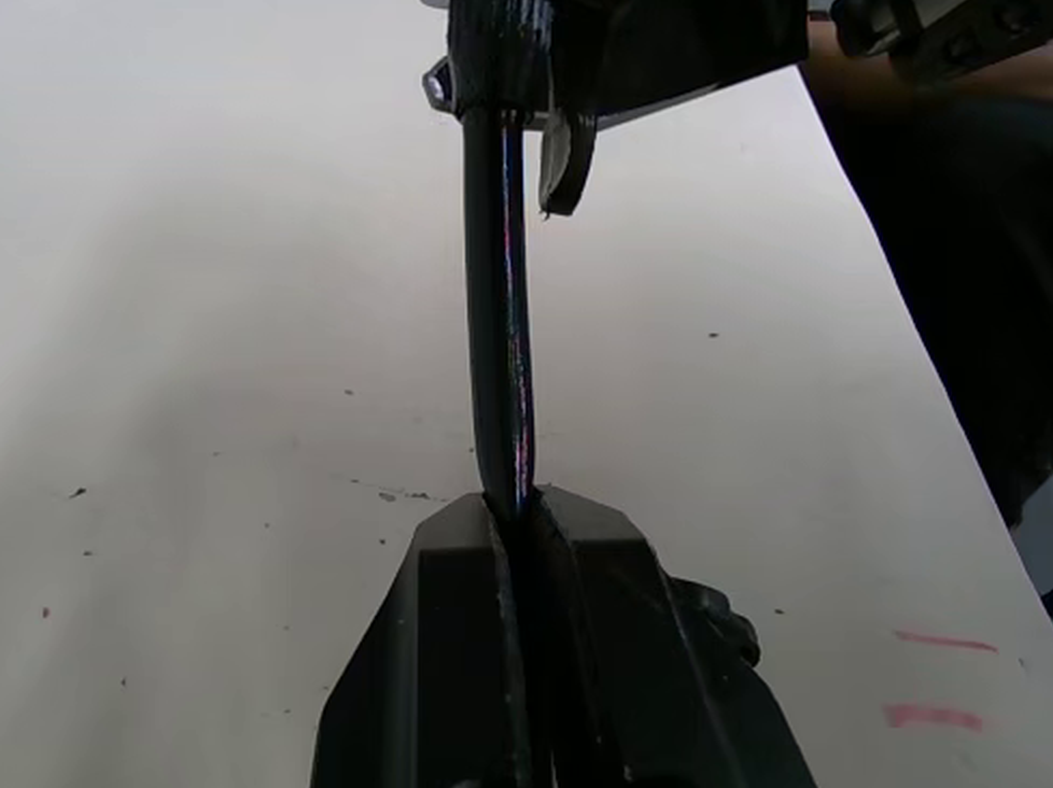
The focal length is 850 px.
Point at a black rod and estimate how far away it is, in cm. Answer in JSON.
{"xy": [496, 240], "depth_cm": 9.4}
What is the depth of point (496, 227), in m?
0.094
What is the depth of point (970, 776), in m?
0.155
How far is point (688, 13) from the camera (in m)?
0.138
